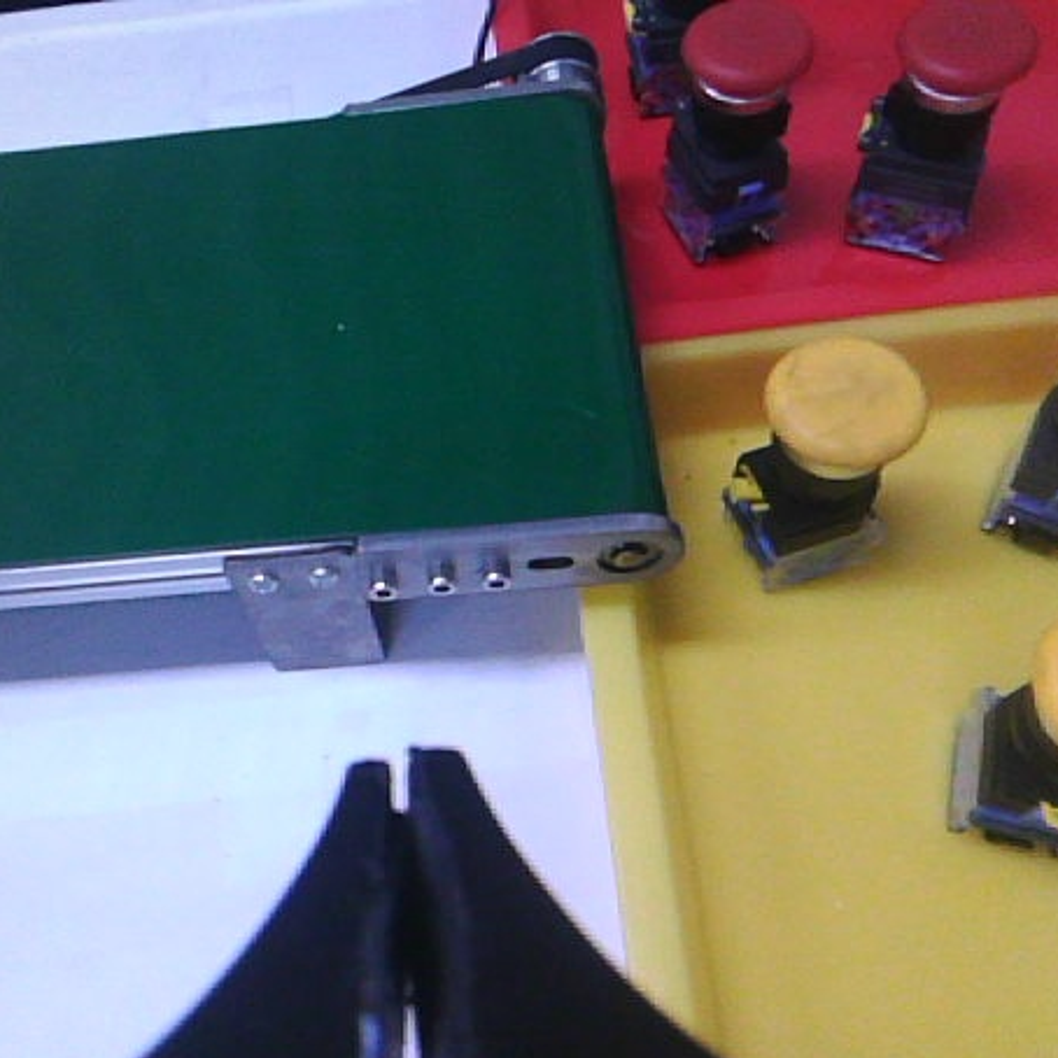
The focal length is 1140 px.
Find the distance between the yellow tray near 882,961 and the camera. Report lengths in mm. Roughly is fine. About 287 mm
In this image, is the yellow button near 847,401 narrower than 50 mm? Yes
